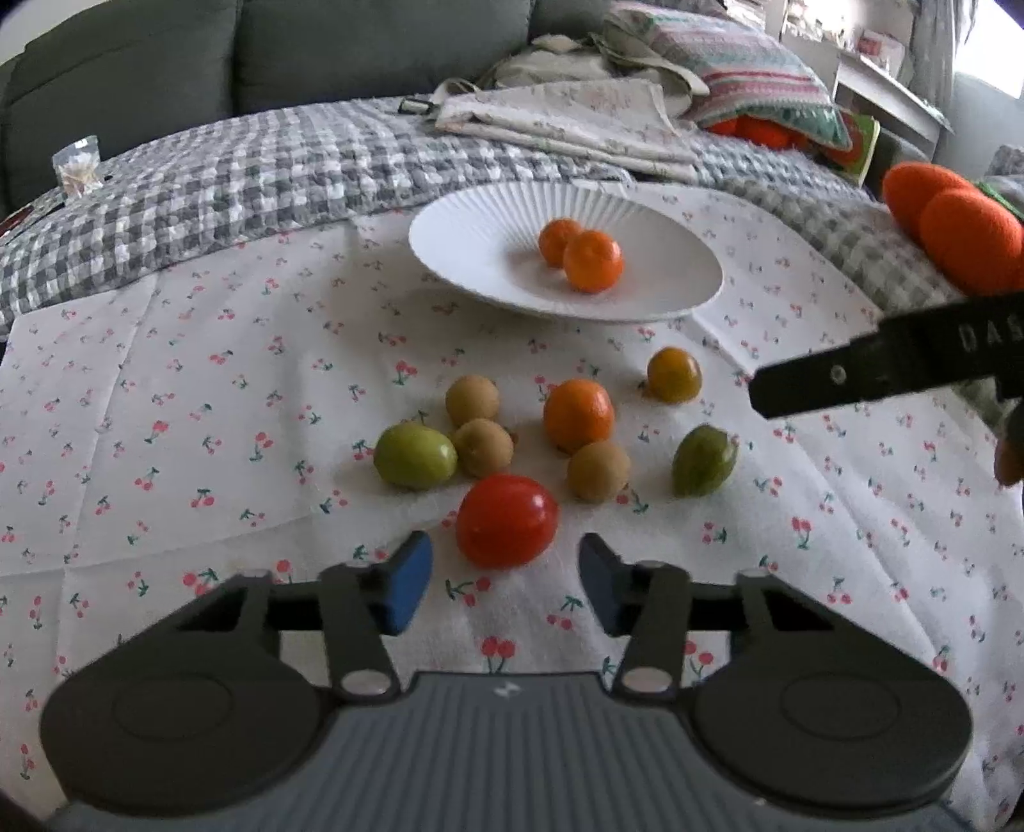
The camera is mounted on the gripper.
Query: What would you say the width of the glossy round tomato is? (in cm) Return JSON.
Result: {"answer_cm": 3.8}
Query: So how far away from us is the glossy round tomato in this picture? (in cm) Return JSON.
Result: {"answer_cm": 16.8}
